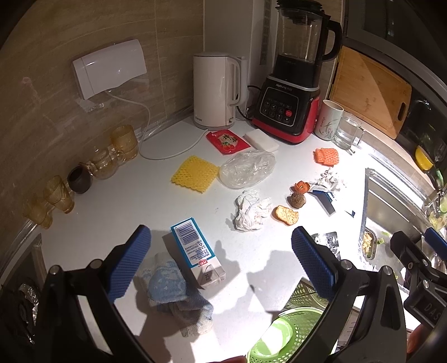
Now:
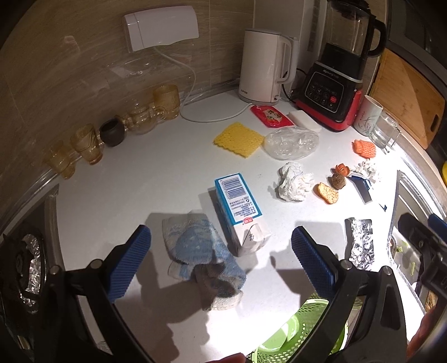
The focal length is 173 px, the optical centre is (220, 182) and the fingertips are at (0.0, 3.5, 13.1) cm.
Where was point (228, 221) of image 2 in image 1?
[186, 265]
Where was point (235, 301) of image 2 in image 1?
[207, 328]
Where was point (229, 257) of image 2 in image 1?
[194, 292]
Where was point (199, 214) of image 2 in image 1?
[164, 256]
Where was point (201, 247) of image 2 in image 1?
[168, 288]
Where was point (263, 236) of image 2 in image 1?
[218, 275]
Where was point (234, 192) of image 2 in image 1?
[188, 238]
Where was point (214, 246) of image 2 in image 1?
[180, 285]
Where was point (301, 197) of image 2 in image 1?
[259, 225]
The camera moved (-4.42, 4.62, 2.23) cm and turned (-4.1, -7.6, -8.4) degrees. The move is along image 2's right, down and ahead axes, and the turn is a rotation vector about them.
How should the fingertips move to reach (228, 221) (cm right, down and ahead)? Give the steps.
In image 1: (186, 265)
Lens distortion: too large to triangulate
Estimated depth ≈ 22.3 cm
Right of the camera ≈ 1.0 cm
Down from the camera ≈ 5.2 cm
From the fingertips = (right, down, depth) − fingertips = (1.0, 5.2, 22.3) − (0.0, 3.5, 13.1) = (1.0, 1.7, 9.2) cm
Between the fingers? no
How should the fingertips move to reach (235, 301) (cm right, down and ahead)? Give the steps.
In image 1: (207, 328)
Lens distortion: too large to triangulate
Estimated depth ≈ 18.7 cm
Right of the camera ≈ 1.9 cm
Down from the camera ≈ 15.7 cm
From the fingertips = (right, down, depth) − fingertips = (1.9, 15.7, 18.7) − (0.0, 3.5, 13.1) = (1.9, 12.2, 5.6) cm
Between the fingers? no
